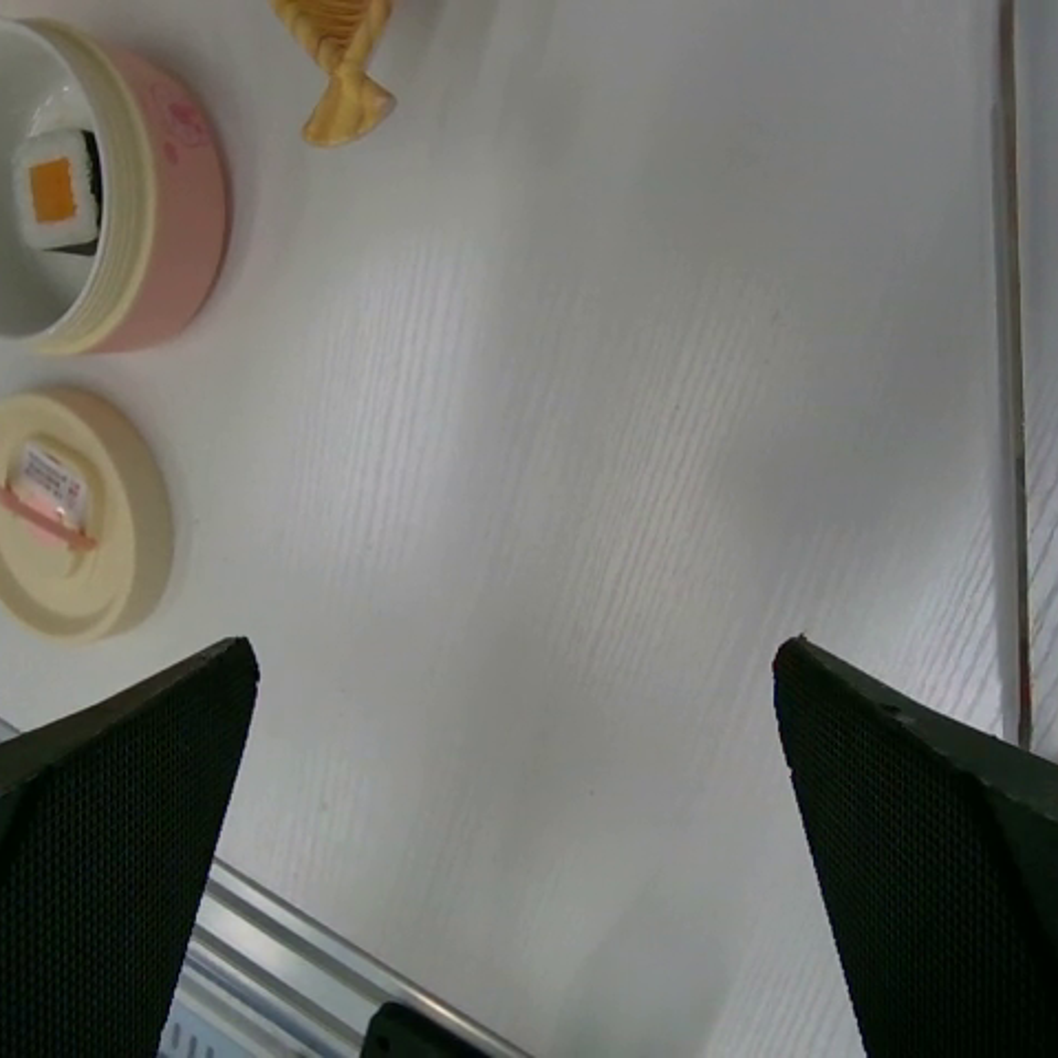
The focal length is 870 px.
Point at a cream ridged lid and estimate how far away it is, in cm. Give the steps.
Location: (69, 519)
Edge pixels: (42, 391), (92, 639)
Apparent span = √((92 - 42)² + (639 - 391)²) = 253 px
Physical span ≈ 11.0 cm
Depth = focal length · physical span / apparent span = 870 · 11.0 / 253 = 37.8 cm
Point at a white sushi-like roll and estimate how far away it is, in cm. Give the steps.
Location: (58, 164)
Edge pixels: (57, 131), (57, 250)
Apparent span = 250 - 131 = 119 px
Physical span ≈ 4.2 cm
Depth = focal length · physical span / apparent span = 870 · 4.2 / 119 = 30.7 cm
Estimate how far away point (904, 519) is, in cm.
25.3
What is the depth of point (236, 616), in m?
0.369
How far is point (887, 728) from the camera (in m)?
0.104
